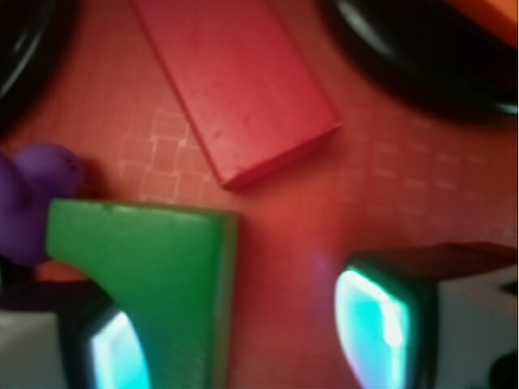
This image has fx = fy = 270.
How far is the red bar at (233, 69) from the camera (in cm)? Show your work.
Physical size ≈ 2.7 cm
Edges: (177, 97), (292, 41)
Apparent size = √((292 - 177)² + (97 - 41)²) = 128 px
Distance = focal length × physical size / apparent size = 270 × 2.7 / 128 = 5.7 cm
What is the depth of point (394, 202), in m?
0.066
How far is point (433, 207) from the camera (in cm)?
6.5
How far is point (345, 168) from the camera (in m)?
0.068
